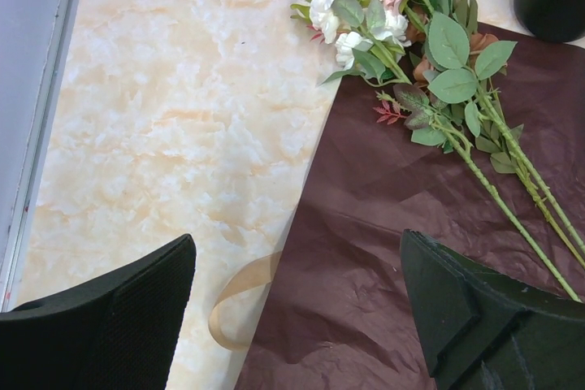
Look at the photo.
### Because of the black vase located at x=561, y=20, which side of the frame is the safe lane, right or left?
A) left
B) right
A

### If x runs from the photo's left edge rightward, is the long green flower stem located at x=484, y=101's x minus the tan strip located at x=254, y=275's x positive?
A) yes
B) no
A

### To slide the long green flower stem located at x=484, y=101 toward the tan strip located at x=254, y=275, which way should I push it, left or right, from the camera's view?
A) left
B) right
A

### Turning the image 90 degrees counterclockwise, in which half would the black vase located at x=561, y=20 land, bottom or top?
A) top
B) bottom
A

